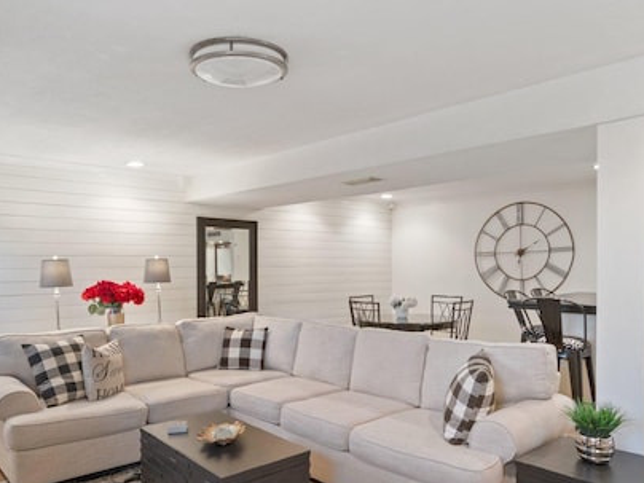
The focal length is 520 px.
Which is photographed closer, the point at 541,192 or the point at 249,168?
the point at 249,168

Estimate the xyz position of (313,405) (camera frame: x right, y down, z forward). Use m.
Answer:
(-0.06, 1.11, 3.47)

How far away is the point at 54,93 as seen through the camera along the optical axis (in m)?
3.21

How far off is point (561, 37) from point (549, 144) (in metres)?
0.94

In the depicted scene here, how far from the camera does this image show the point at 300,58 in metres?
2.77

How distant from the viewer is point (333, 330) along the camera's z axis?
4.30m

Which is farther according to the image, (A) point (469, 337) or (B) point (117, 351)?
(A) point (469, 337)

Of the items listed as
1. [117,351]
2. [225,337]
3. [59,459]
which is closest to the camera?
[59,459]

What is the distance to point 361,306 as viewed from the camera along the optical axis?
7.34 metres

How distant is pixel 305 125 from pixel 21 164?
2.88 metres

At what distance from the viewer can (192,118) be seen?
12.4 feet

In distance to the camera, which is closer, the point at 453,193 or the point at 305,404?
the point at 305,404

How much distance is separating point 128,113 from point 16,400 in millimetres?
2054

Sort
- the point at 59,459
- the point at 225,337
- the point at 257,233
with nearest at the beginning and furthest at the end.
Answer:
the point at 59,459
the point at 225,337
the point at 257,233

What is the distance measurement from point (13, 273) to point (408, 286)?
19.0ft

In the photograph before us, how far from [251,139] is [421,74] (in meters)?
1.81

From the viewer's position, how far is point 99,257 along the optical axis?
5.36 metres

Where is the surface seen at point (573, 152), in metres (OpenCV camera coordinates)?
(1.67, -0.59, 3.61)

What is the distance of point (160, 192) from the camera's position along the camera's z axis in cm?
588

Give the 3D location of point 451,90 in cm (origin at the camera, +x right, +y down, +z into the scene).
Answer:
(79, -92, 330)

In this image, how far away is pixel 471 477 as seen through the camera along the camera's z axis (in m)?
2.44

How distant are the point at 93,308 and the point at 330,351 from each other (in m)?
2.21

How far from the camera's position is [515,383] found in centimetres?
306
